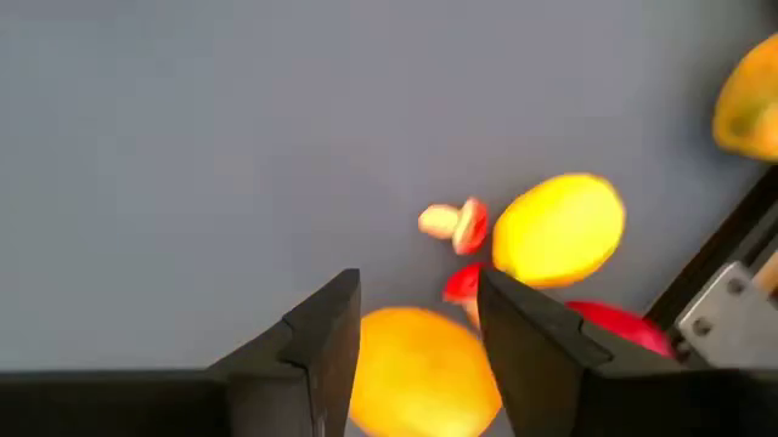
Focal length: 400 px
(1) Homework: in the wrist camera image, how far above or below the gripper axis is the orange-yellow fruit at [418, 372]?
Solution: 6.2 cm down
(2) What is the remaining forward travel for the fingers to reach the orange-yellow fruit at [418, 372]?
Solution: Approximately 3.6 cm
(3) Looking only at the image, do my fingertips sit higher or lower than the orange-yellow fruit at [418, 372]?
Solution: Higher
